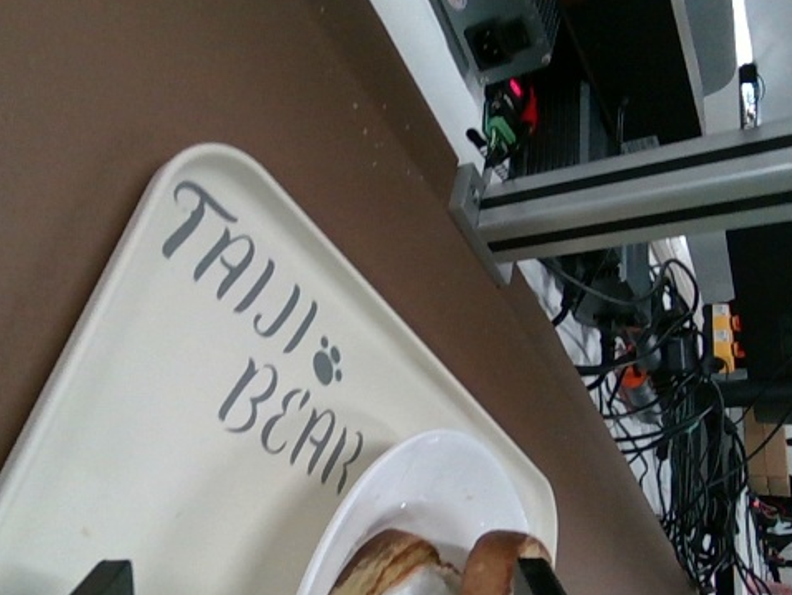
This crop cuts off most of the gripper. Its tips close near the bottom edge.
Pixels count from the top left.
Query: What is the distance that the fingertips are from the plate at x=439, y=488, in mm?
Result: 135
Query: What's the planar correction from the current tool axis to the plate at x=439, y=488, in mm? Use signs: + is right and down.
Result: (43, 21)
